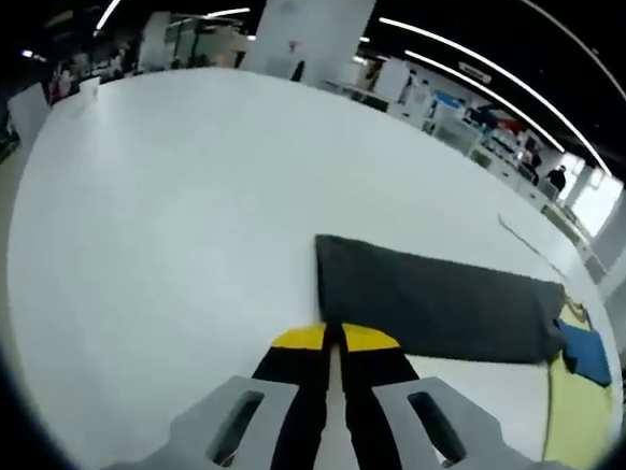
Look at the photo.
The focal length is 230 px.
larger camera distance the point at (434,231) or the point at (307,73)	The point at (307,73)
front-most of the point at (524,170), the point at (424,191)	The point at (424,191)
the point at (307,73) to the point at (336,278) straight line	270.8 cm
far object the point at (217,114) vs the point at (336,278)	The point at (217,114)
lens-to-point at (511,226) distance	36.3 cm
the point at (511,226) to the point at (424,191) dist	26.3 cm
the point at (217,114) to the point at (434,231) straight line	43.1 cm
